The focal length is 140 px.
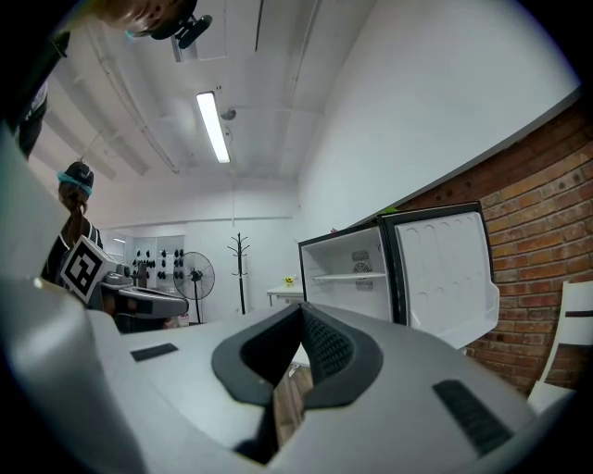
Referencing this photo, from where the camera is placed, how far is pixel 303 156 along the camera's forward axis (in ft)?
8.34

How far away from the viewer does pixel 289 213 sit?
9.966ft

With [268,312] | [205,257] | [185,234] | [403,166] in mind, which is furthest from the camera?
[185,234]

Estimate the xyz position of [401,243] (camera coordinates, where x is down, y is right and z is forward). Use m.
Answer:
(0.019, 0.264, 0.316)

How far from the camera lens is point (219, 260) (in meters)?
2.56

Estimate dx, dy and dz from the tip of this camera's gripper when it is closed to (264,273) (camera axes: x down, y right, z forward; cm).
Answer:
(70.2, -68.7, 257.9)

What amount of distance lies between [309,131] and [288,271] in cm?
257.9

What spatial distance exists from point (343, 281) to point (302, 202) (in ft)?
7.77

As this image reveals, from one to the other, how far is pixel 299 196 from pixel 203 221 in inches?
85.35

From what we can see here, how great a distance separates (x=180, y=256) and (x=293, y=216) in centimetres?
257.6

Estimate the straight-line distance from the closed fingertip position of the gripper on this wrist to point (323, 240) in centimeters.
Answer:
46.8

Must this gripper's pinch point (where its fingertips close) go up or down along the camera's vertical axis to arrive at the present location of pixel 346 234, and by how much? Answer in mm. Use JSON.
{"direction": "up", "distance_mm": 56}

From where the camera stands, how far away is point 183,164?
2.46m

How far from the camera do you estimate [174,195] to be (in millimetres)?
2543

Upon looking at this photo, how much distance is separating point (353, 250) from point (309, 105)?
6.567 ft

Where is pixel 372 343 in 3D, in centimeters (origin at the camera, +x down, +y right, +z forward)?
(4.7, 3.2, 4.8)

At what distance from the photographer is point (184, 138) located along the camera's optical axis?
1.83 m

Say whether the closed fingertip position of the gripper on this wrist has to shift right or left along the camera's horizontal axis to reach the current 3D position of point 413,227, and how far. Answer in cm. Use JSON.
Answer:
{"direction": "right", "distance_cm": 32.2}

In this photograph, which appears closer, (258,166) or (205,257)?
(205,257)

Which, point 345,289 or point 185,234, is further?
point 185,234

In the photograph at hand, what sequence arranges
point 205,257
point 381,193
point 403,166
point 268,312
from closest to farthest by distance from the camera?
1. point 268,312
2. point 403,166
3. point 381,193
4. point 205,257

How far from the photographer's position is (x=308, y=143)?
2.19 metres

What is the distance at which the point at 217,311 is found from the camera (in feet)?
7.67

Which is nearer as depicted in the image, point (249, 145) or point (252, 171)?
point (249, 145)

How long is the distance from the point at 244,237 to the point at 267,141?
1881 millimetres

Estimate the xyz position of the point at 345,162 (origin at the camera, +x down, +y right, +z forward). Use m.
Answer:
(-0.737, 0.458, 1.280)

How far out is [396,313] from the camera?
29.4 cm
